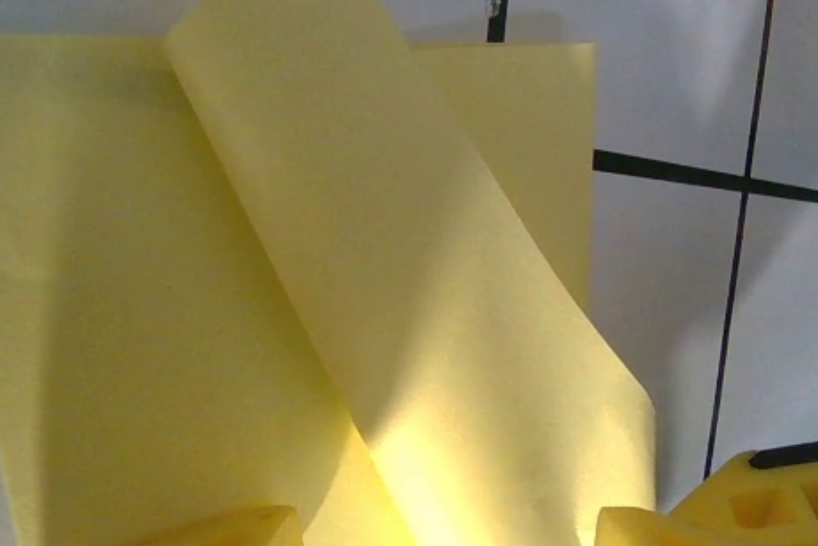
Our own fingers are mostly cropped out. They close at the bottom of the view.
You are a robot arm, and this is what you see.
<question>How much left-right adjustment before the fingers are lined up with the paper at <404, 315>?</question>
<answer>left by 6 mm</answer>
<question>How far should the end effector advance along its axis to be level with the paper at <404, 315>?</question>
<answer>about 16 mm</answer>
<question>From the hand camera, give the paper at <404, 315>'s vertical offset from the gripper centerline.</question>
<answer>up by 25 mm</answer>
